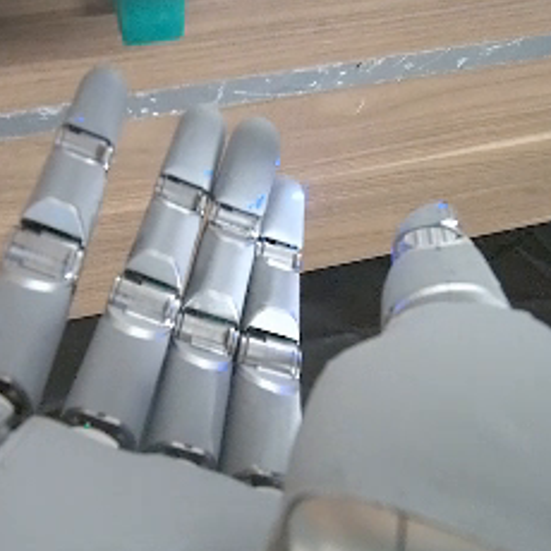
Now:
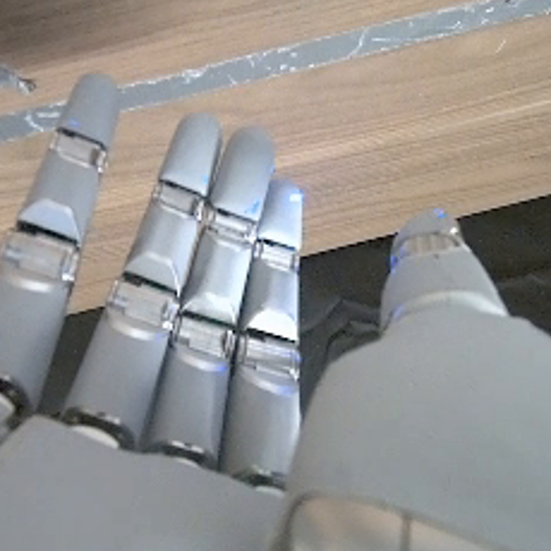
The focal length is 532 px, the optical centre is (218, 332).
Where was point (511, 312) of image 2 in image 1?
hidden
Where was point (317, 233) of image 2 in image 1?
hidden
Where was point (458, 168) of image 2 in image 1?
[343, 216]
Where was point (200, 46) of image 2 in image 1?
[52, 85]
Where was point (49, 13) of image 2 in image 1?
out of view
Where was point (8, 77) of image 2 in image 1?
out of view
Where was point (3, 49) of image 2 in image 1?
out of view
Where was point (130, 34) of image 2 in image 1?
out of view
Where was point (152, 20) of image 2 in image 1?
out of view
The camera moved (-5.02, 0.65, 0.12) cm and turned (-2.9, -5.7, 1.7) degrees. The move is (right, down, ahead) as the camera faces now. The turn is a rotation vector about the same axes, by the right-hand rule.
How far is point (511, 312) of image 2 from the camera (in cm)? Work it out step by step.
Match in image 1: hidden, so can't triangulate
Estimated depth ≈ 50.3 cm
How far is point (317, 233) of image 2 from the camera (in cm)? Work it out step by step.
Match in image 1: hidden, so can't triangulate
Estimated depth ≈ 48.9 cm
